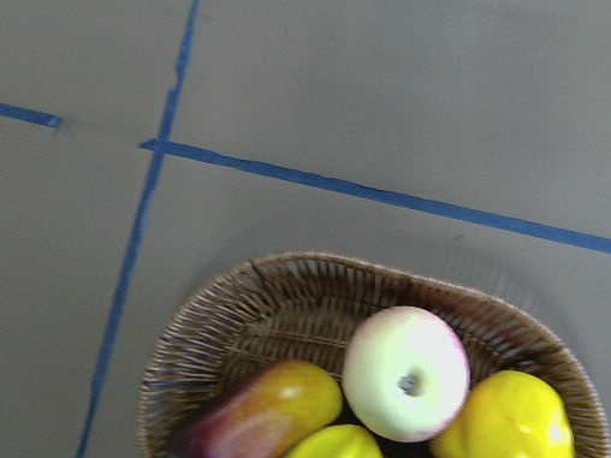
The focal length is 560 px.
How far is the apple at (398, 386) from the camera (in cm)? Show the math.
Real size ~ 7.9 cm
Edge pixels: (375, 433), (435, 315)
Apparent size = sqrt((435 - 375)**2 + (433 - 315)**2) = 132 px
Depth = focal length * real size / apparent size = 560 * 7.9 / 132 = 33.5 cm
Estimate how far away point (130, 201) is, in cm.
43.8
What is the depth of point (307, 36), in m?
0.43
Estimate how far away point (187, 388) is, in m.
0.40
